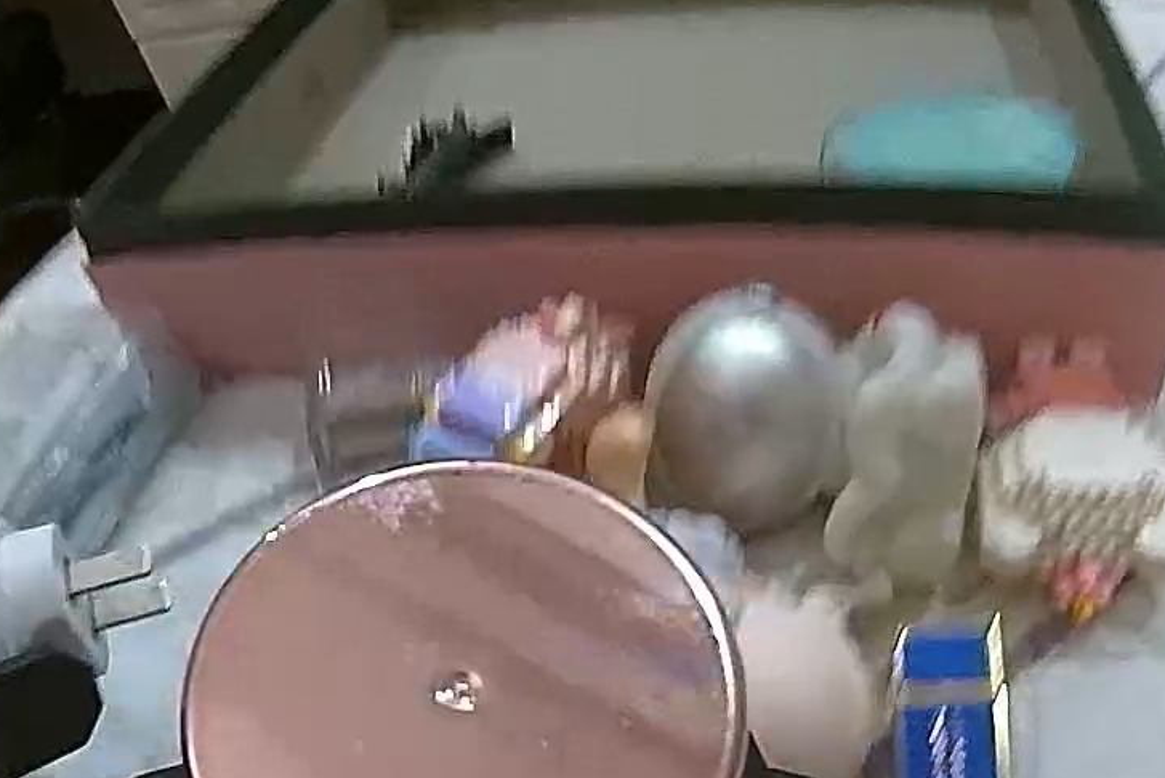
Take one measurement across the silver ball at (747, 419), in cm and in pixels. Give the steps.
Actual span ~ 5.0 cm
Endpoints: (747, 286), (747, 536)
Span in pixels = 536 - 286 = 250 px
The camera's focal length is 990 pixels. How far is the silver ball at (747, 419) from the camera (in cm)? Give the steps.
Distance from the camera = focal length * actual span / span in pixels = 990 * 5.0 / 250 = 19.8 cm
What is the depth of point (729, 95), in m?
0.313
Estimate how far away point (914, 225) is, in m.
0.180
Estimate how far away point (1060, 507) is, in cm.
16.0
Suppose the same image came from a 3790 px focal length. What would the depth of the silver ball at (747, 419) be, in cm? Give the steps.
Distance from the camera = focal length * actual span / span in pixels = 3790 * 5.0 / 250 = 75.8 cm
